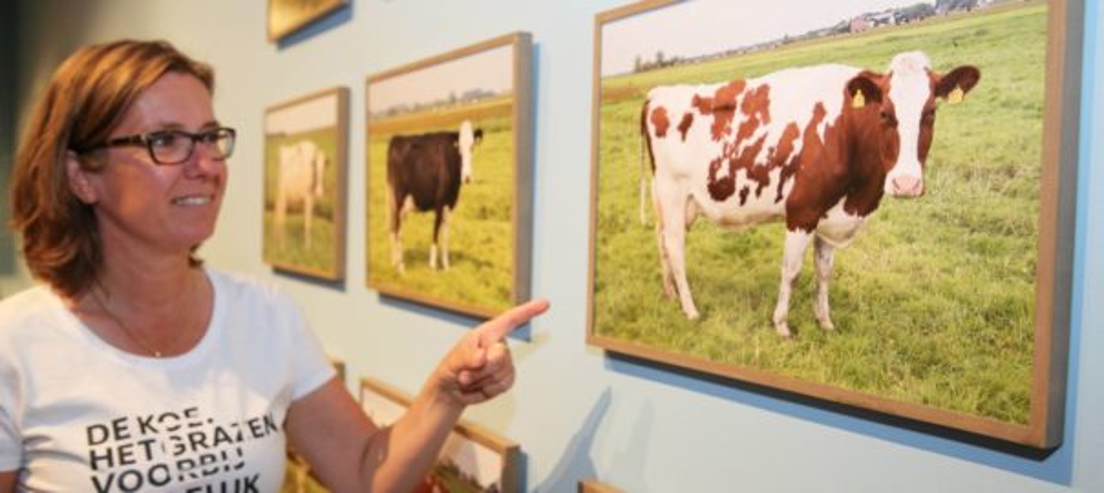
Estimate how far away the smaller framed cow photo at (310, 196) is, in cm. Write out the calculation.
Edge pixels: (305, 94), (305, 277)
Physical size ≈ 37.3 cm
Size in pixels = 277 - 94 = 183 px
Focal length ≈ 850 px
Depth = focal length × physical size / size in pixels = 850 × 37.3 / 183 = 173.3 cm
